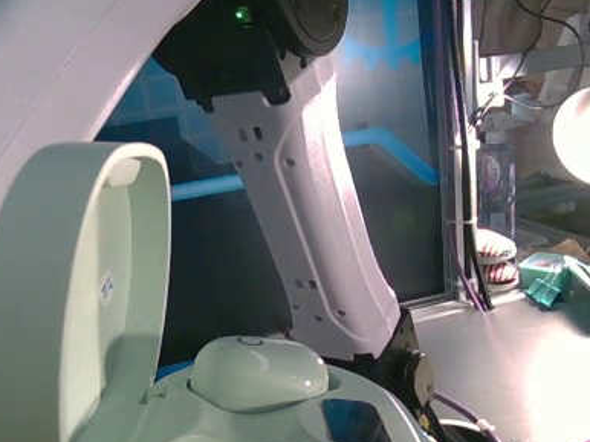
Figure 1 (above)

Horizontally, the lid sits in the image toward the left.
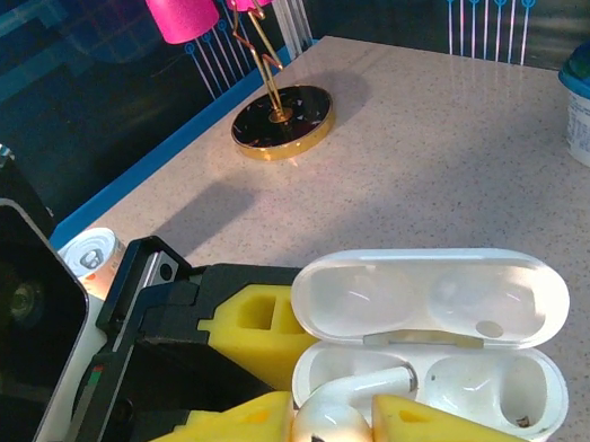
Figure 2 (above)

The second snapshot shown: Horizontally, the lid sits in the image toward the right.
